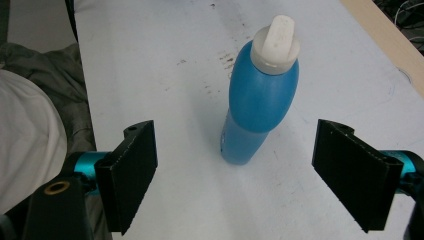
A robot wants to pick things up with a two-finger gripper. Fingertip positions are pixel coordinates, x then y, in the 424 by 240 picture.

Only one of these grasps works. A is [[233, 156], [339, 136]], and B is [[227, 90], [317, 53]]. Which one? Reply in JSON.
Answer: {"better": "B", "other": "misses"}

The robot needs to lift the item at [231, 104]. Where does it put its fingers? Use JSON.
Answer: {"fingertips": [[222, 95], [308, 45]]}

